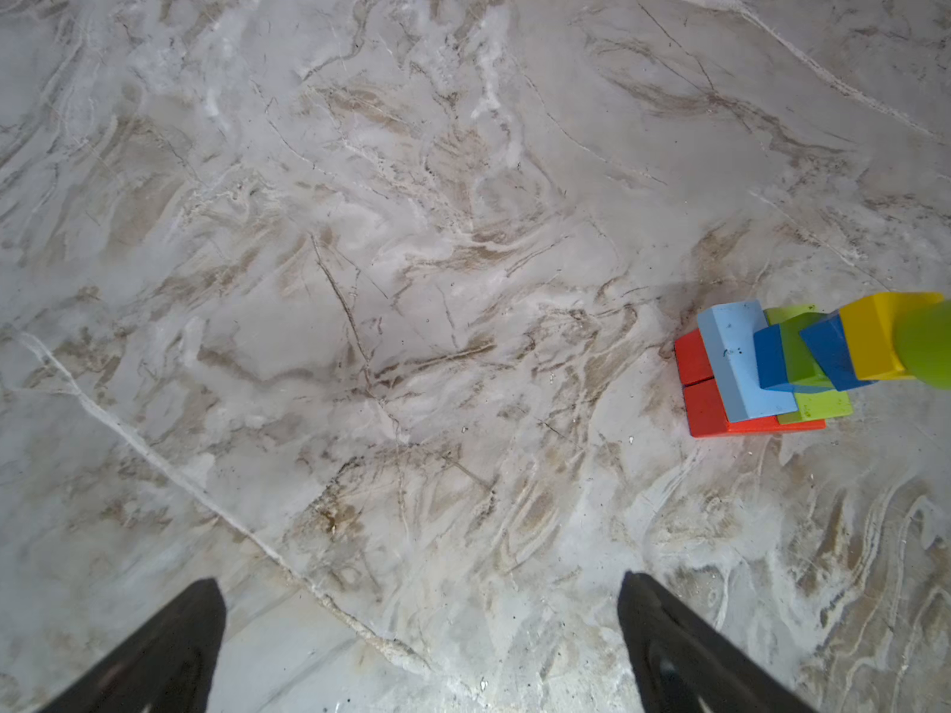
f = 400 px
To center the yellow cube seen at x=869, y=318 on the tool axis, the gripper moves 18.3 centimeters right and 3.4 centimeters up.
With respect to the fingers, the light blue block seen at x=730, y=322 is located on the right.
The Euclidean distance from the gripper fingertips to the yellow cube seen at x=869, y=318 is 20.8 centimeters.
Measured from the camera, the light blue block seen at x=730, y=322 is 22.2 centimeters away.
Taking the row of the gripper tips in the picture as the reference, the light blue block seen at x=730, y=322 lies above it.
